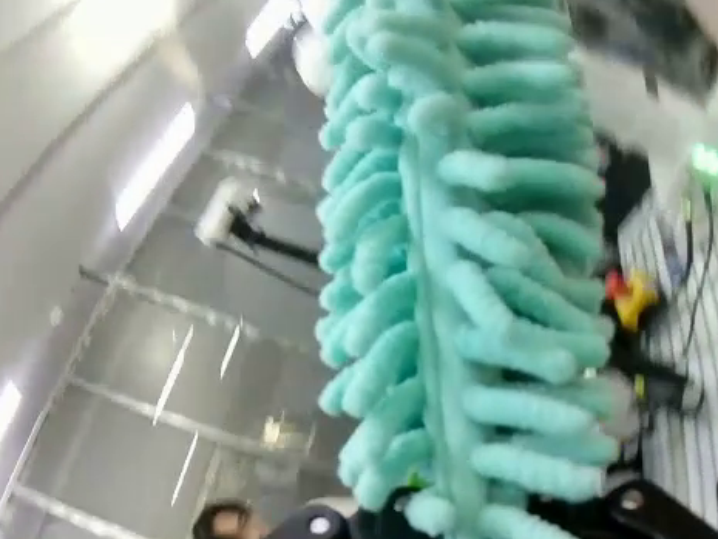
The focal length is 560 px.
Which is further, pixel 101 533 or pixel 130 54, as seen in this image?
pixel 130 54

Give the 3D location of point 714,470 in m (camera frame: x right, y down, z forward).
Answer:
(0.405, 0.231, 0.527)

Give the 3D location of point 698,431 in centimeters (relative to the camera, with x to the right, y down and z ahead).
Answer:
(41.7, 20.1, 58.8)

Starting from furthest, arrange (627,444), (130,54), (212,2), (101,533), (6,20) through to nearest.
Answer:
1. (212,2)
2. (130,54)
3. (101,533)
4. (6,20)
5. (627,444)

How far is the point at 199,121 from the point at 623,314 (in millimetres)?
3298

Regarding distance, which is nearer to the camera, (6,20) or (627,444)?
(627,444)

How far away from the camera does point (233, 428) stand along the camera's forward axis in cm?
262.5

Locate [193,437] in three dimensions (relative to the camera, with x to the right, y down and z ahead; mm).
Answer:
(-793, 791, 2520)

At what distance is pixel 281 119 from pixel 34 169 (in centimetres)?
213.5

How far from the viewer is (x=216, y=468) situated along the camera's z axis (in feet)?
8.117

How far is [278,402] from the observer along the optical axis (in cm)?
278.4

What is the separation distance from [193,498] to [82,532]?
54.6 centimetres

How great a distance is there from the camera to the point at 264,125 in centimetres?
393.4

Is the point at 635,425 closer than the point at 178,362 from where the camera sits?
Yes

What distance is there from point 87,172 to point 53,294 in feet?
2.076

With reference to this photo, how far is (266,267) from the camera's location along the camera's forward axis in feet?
10.672

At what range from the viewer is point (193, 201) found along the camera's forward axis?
3369 millimetres

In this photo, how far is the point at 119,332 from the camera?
2.719 metres

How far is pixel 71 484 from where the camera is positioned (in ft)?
7.122

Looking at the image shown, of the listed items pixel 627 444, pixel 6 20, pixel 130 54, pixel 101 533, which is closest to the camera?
pixel 627 444

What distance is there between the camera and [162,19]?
2686 mm

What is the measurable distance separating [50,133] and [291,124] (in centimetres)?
207.3

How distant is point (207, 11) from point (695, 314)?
10.594 ft
